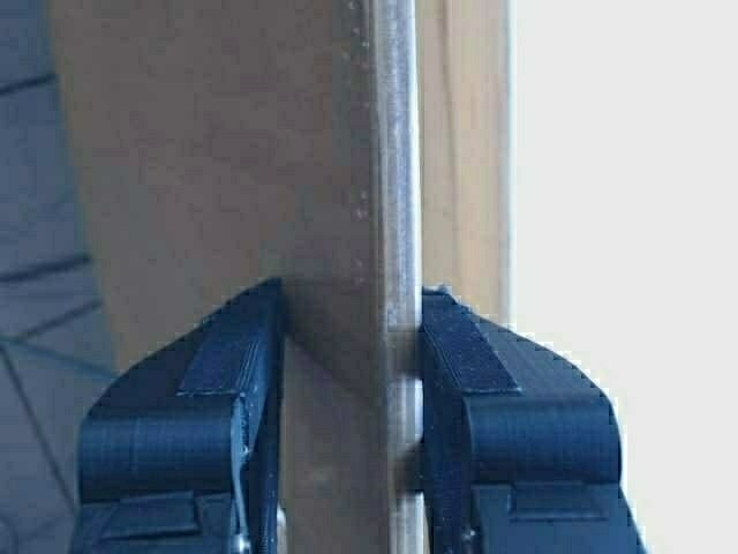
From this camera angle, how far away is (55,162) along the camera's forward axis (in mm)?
809

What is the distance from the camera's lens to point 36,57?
0.758m

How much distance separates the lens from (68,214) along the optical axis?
83.7cm

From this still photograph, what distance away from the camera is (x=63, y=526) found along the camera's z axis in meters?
0.975

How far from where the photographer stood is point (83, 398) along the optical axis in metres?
0.929

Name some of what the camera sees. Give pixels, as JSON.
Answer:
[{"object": "board", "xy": [336, 173]}]

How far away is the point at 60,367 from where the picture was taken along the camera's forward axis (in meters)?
0.893
